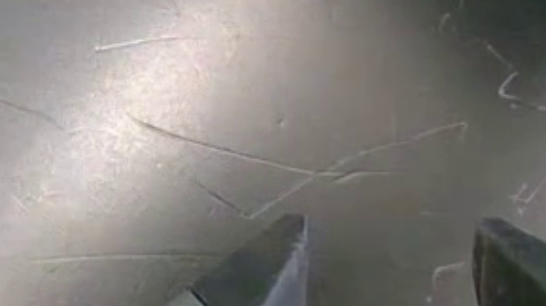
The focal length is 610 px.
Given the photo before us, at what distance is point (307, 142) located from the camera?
0.528 ft

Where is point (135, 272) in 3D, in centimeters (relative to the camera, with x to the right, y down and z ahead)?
(-3.3, 2.9, 15.2)

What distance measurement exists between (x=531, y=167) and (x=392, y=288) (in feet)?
0.174

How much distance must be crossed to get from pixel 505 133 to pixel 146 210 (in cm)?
9.9

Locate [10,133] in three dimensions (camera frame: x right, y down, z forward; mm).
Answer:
(-62, -5, 153)

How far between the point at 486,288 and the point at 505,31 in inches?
3.99

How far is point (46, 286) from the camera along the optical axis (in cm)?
14.9

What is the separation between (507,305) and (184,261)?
0.288 feet

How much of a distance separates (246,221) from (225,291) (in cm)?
8.0

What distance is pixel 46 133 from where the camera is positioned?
0.154 m

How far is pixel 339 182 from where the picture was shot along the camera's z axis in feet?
0.526

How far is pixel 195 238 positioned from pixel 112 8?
0.205ft

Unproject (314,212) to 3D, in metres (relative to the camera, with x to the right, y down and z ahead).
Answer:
(0.011, 0.015, 0.159)

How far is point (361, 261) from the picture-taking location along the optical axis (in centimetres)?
15.8

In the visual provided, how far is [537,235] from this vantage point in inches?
6.47

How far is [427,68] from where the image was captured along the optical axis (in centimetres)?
16.7

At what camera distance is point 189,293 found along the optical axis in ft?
0.251

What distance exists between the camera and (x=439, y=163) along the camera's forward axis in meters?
0.164
